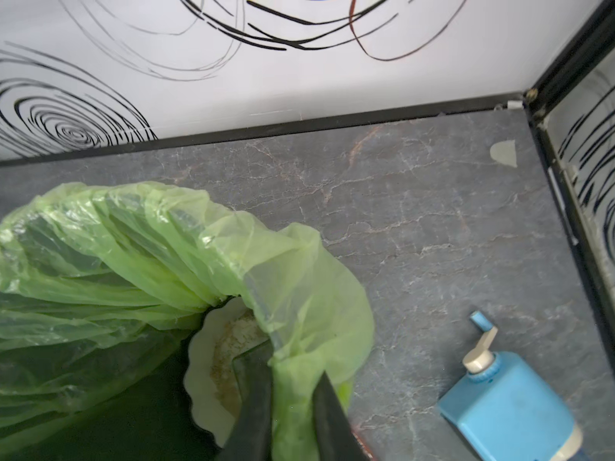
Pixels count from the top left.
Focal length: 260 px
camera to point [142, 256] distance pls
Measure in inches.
About 5.7 in.

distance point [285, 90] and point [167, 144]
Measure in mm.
About 230 mm.

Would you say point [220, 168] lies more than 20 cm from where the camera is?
Yes.

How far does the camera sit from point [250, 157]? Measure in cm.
About 40.1 cm.

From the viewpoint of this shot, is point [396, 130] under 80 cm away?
Yes.

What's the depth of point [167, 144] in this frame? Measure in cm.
About 44.2 cm.

